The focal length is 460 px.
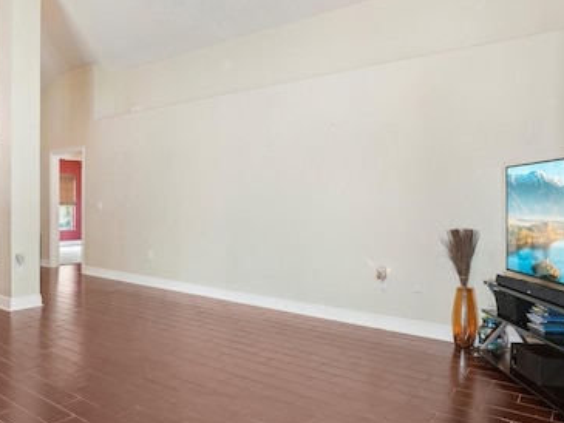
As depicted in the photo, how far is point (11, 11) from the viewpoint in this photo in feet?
14.4

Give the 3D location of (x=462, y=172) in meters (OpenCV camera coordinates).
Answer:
(1.54, -0.35, 4.37)

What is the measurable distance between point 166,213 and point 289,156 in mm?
2114

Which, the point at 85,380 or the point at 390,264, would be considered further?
the point at 390,264

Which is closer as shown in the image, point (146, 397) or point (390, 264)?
point (146, 397)

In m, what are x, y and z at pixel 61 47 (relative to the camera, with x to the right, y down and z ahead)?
(-3.38, -2.52, 6.46)

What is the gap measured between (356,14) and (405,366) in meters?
3.49

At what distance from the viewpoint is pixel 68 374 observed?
2977 mm

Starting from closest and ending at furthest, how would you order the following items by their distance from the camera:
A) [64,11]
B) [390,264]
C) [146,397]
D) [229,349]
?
1. [146,397]
2. [229,349]
3. [390,264]
4. [64,11]

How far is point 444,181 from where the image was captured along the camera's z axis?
14.6 ft

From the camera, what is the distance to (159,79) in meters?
6.46

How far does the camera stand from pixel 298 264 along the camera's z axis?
5.18 m

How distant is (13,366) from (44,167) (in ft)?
18.9

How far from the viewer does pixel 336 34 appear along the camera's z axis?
16.7 ft

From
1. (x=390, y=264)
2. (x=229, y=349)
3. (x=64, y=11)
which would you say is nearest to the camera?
(x=229, y=349)

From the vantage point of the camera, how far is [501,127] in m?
4.21

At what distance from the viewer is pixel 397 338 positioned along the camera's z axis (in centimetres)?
439

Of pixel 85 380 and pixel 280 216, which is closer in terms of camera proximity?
pixel 85 380

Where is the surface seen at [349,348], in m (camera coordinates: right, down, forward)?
(0.53, 1.14, 4.02)

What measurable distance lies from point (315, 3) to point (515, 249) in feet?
10.1

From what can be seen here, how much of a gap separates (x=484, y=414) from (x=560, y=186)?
166cm

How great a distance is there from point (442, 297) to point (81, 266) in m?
6.10

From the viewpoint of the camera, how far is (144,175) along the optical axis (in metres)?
6.50
